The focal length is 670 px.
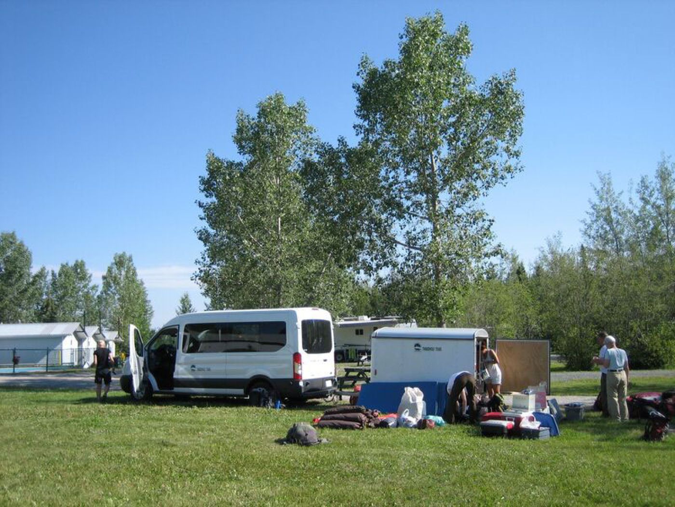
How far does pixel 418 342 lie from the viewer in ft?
51.8

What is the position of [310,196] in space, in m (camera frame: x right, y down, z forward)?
(-1.20, -2.51, 29.42)

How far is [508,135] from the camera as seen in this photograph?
2500 centimetres

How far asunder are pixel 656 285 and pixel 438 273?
49.4ft

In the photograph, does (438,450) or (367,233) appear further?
(367,233)

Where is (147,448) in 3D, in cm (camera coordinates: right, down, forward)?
(-282, 290, 998)

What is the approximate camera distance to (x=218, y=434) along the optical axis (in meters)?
11.2

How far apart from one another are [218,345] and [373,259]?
10.4 metres

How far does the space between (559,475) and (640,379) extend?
1786 cm

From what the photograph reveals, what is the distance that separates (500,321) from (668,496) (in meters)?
28.5

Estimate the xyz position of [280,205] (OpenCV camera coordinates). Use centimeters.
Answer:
(-286, -240, 3359)

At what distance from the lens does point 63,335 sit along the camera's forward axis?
48531mm

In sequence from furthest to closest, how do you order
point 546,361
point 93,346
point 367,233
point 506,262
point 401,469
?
point 93,346 > point 506,262 > point 367,233 > point 546,361 > point 401,469

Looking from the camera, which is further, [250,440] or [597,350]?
[597,350]

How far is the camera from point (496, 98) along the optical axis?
24.8 m

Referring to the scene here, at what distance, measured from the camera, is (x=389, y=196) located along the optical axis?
82.4 ft

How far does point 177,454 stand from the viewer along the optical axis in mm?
9477

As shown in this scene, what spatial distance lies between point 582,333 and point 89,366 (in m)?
32.7

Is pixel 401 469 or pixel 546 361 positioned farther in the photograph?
pixel 546 361

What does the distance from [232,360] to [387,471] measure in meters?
8.64

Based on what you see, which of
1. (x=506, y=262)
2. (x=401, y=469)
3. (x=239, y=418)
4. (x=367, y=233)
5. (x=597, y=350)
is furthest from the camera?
(x=506, y=262)

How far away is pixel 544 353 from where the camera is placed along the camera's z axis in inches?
722

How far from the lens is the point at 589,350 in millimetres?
31344
